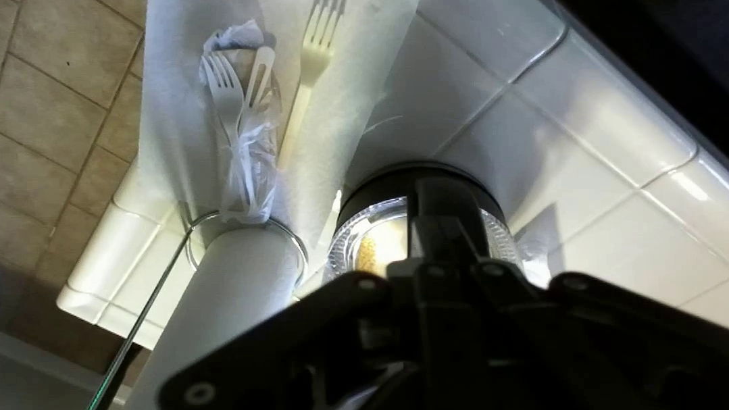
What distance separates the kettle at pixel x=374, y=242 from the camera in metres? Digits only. 0.40
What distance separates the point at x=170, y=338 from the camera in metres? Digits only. 0.38
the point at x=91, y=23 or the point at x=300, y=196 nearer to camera point at x=300, y=196
